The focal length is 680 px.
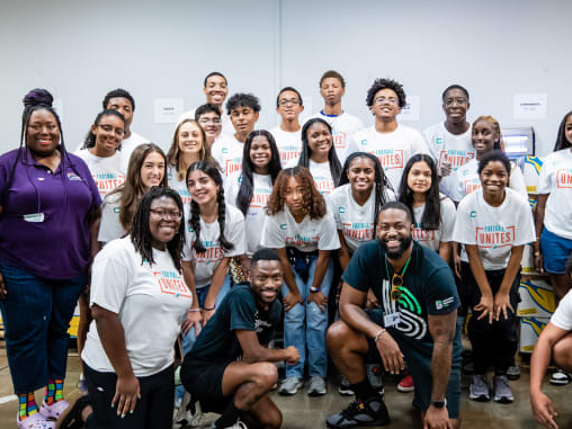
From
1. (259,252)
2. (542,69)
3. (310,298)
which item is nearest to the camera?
(259,252)

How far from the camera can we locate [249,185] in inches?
159

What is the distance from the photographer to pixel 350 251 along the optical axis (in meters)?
3.91

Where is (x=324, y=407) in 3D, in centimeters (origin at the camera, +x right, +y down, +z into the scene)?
(21, 105, 367)

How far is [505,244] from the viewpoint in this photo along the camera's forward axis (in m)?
3.66

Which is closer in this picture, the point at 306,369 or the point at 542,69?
the point at 306,369

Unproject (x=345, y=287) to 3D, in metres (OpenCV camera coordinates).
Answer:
(0.29, 0.36, 3.31)

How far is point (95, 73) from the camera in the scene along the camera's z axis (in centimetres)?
645

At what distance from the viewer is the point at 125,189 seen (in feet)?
11.8

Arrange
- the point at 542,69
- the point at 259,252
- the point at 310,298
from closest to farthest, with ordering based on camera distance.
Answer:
the point at 259,252 < the point at 310,298 < the point at 542,69

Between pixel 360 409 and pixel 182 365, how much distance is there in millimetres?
915

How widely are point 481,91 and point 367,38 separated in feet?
3.58

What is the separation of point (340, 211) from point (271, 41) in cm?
276

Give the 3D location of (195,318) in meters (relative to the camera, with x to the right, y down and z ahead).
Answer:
(-0.46, 0.53, 3.53)

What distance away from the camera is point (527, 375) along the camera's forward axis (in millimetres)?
4141

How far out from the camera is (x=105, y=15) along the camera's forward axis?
6394mm

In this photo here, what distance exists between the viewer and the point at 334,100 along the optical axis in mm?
4872

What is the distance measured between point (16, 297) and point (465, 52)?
13.7ft

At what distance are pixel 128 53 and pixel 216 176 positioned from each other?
3.22 meters

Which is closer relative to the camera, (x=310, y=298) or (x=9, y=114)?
(x=310, y=298)

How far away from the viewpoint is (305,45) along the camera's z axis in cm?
602

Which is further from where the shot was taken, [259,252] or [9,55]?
[9,55]

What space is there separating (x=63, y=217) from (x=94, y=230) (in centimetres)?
25
